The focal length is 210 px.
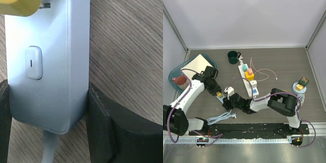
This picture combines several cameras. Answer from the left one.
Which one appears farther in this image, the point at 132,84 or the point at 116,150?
the point at 132,84

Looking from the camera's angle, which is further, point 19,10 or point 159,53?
point 159,53

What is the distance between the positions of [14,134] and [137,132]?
119 mm

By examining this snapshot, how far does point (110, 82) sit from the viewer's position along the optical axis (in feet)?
0.504

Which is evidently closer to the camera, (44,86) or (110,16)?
(44,86)

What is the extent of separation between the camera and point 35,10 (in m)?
0.080

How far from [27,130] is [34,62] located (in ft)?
0.222

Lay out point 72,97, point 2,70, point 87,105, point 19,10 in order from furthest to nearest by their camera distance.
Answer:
point 2,70 > point 87,105 > point 72,97 > point 19,10

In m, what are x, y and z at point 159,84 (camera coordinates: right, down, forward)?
(0.051, 0.002, 0.150)

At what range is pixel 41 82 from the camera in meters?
0.116

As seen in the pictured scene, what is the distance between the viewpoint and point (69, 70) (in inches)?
4.29

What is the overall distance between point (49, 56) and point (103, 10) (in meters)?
0.071

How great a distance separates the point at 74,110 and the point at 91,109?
0.012m

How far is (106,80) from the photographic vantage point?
154 mm

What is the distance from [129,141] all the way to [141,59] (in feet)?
0.316

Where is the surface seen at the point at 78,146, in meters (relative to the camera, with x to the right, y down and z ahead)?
(-0.002, 0.045, 0.153)

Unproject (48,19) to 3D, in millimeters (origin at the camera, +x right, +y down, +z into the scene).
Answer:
(-17, -32, 105)

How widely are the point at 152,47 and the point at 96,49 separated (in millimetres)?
39

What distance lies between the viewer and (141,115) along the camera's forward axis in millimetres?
150

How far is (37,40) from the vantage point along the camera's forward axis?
111 millimetres

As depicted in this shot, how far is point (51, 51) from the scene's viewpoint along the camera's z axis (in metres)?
0.109

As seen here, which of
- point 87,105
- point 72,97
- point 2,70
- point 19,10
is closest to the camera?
point 19,10

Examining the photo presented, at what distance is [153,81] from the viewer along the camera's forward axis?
15.0 cm
